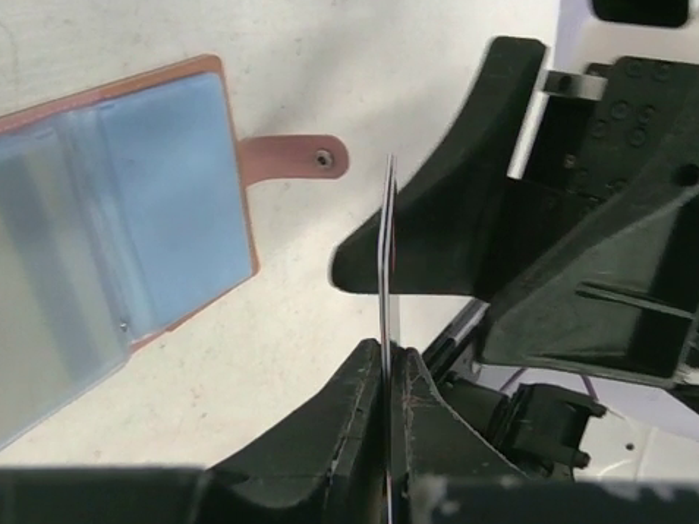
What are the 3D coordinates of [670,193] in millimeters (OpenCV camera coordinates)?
(90, -19, 171)

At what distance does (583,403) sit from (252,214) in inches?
13.58

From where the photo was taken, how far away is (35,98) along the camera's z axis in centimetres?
21.4

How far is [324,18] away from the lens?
0.325 m

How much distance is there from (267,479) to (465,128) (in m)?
0.180

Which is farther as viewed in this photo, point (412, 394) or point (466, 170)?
point (466, 170)

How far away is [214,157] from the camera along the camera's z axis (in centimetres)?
27.5

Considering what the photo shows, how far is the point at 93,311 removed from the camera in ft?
0.799

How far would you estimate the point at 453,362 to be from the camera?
59.3cm

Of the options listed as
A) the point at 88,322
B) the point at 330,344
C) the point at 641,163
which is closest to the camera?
the point at 641,163

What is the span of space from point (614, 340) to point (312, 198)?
0.668ft

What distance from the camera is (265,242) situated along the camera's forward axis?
0.329 m

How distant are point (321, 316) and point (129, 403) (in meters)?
0.140

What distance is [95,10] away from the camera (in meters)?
0.223

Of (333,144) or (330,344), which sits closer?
(333,144)

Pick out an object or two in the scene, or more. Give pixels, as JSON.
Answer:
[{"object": "card", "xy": [389, 262]}]

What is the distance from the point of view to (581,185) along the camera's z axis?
223 millimetres

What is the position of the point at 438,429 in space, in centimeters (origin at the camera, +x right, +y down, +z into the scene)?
(1.3, 2.4, 9.0)
